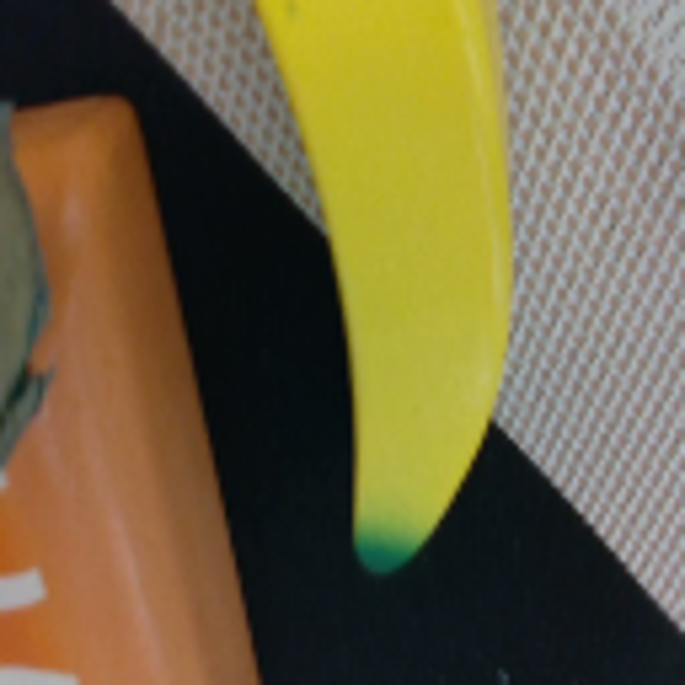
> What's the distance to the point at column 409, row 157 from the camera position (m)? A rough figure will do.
roughly 0.07 m
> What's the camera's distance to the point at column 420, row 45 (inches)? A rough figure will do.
roughly 3 in
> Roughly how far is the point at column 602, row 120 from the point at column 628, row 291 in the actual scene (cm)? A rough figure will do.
roughly 2 cm
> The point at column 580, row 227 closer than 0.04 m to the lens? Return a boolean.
false
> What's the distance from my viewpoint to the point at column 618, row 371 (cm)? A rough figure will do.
roughly 10 cm
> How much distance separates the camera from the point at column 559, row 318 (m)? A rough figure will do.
roughly 0.09 m
